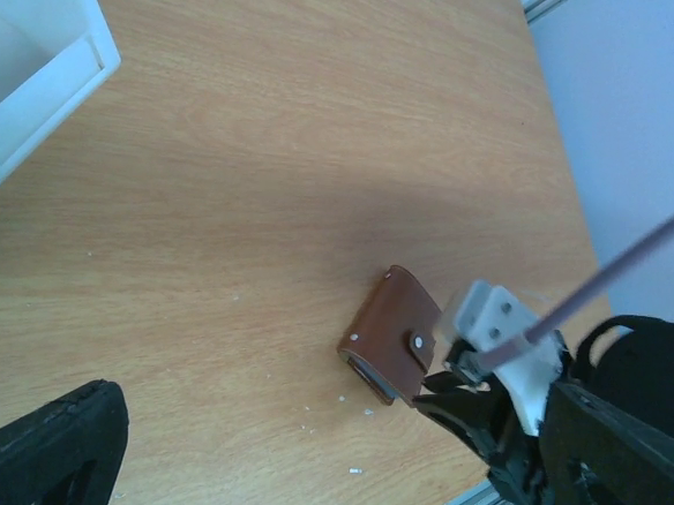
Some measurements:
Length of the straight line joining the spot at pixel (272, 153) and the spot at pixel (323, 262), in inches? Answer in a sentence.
The segment joining the spot at pixel (272, 153) and the spot at pixel (323, 262) has a length of 4.0 inches.
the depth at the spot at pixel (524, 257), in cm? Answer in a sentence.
Seen from the camera, the spot at pixel (524, 257) lies at a depth of 59.1 centimetres.
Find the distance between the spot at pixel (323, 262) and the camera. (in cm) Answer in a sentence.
Seen from the camera, the spot at pixel (323, 262) lies at a depth of 38.2 centimetres.
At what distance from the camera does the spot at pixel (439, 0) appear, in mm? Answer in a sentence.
The range from the camera to the spot at pixel (439, 0) is 626 millimetres.
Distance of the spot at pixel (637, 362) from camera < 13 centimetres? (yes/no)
No.
